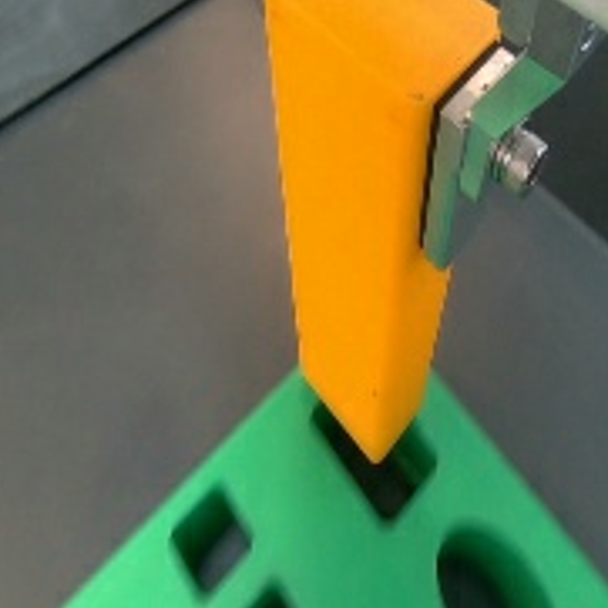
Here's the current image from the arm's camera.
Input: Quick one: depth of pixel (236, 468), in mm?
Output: 235mm
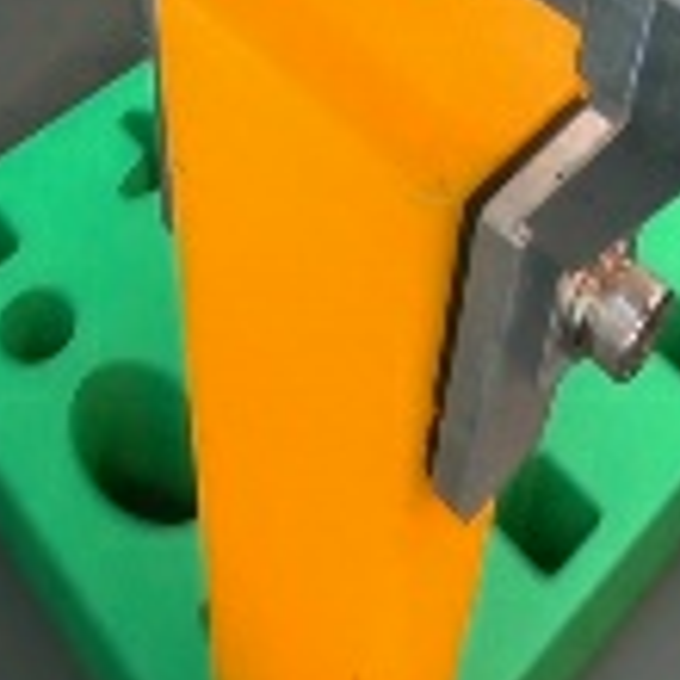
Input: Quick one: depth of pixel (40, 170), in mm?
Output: 352mm
